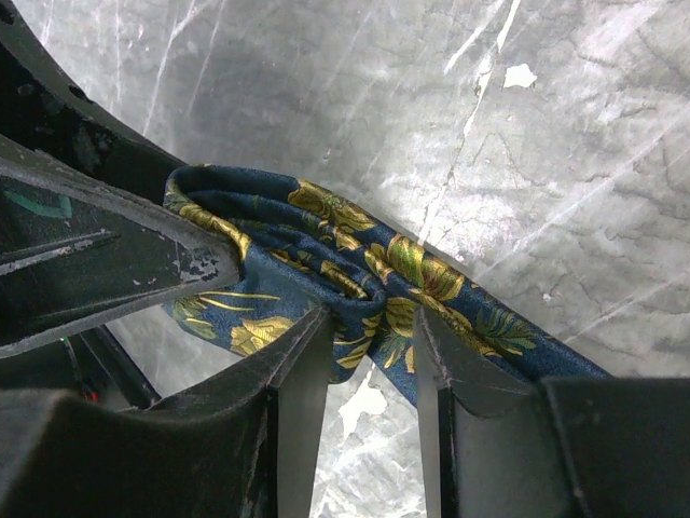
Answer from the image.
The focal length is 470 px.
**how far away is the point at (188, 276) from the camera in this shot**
148 millimeters

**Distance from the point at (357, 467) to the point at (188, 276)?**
109 millimeters

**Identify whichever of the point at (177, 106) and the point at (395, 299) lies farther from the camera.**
The point at (177, 106)

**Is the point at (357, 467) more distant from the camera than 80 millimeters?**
Yes

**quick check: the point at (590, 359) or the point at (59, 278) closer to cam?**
The point at (590, 359)

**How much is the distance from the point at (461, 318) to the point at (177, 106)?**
178 millimeters

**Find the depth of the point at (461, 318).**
140 millimeters

